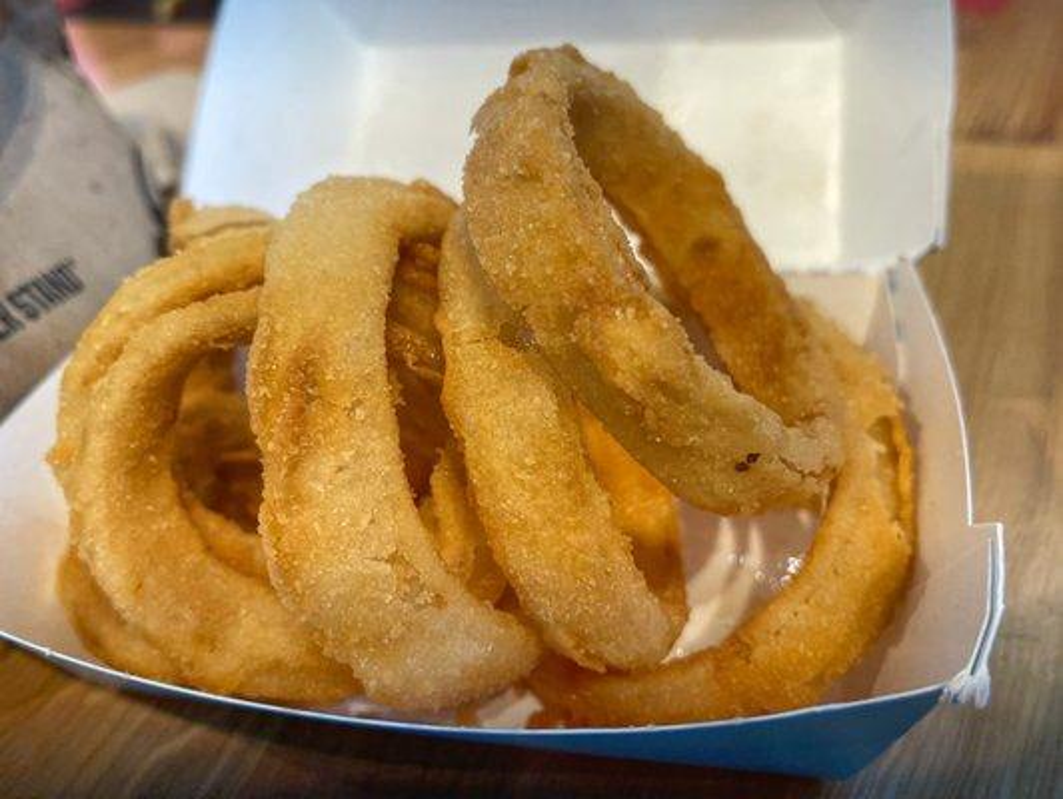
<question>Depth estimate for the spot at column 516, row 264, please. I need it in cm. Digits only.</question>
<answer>21.4</answer>
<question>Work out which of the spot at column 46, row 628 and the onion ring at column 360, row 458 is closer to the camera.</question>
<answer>onion ring at column 360, row 458</answer>
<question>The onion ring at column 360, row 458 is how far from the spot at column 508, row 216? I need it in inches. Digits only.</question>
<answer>1.5</answer>
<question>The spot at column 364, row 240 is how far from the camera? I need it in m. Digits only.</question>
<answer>0.240</answer>
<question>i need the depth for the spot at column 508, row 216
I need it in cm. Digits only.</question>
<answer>21.6</answer>
